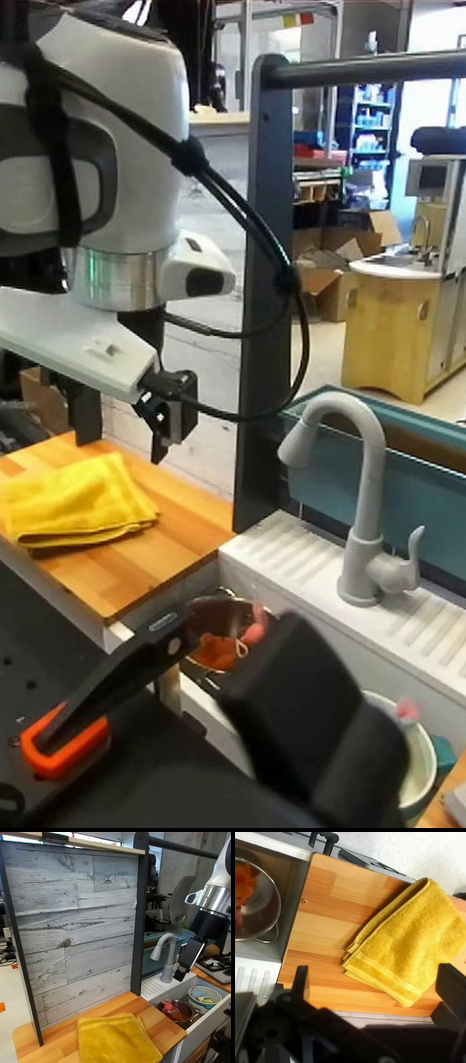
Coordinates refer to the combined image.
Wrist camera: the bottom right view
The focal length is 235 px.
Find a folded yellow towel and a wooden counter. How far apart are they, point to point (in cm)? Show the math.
Folded yellow towel: at (406, 940), depth ≈ 35.6 cm
Wooden counter: at (326, 925), depth ≈ 32.8 cm
Offset across the image ≈ 12.3 cm
Depth offset = 35.6 − 32.8 = 2.8 cm
Distance = √(offset across the image² + depth offset²) = √(12.3² + 2.8²) = 12.6 cm
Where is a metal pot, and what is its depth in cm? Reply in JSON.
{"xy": [277, 896], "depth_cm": 33.1}
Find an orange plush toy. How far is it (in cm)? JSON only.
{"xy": [237, 886], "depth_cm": 33.2}
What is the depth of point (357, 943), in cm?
34.7
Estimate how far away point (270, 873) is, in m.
0.352
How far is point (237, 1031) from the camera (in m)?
0.087
